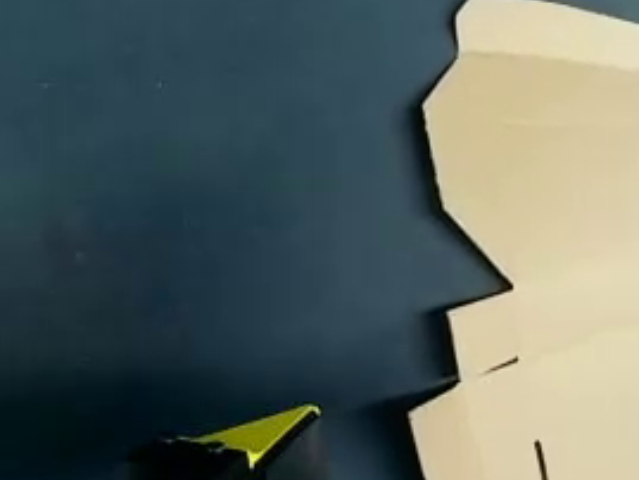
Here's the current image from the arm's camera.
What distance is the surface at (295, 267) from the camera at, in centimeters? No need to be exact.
Approximately 22 centimeters.
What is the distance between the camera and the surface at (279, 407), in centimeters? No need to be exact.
Approximately 21 centimeters.
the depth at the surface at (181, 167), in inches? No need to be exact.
Approximately 9 inches.
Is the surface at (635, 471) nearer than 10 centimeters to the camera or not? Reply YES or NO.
NO.
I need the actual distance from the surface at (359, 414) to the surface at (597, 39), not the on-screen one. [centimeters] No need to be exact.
Approximately 29 centimeters.
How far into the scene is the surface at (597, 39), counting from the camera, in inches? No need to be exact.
Approximately 12 inches.
